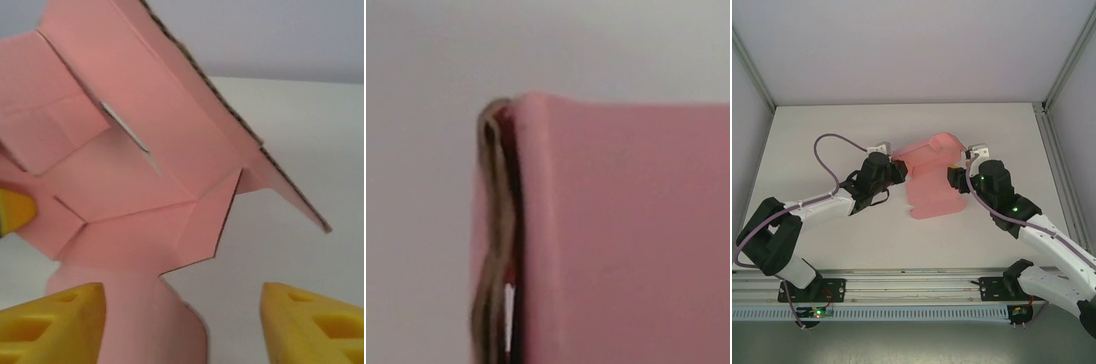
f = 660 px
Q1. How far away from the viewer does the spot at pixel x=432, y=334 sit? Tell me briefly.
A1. Somewhere near 24.6cm.

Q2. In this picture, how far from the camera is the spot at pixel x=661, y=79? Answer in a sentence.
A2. The depth is 43.3cm.

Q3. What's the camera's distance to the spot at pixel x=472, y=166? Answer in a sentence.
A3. The camera is 29.3cm from the spot at pixel x=472, y=166.

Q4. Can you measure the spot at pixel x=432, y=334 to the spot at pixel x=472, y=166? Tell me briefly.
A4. Roughly 8.1cm.

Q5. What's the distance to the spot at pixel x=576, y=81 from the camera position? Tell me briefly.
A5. 37.0cm.

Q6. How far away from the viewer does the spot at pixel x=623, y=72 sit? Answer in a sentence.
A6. The camera is 40.5cm from the spot at pixel x=623, y=72.

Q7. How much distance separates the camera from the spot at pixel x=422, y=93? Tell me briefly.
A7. Roughly 28.9cm from the viewpoint.

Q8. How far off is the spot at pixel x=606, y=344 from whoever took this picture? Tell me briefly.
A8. 5.7cm.

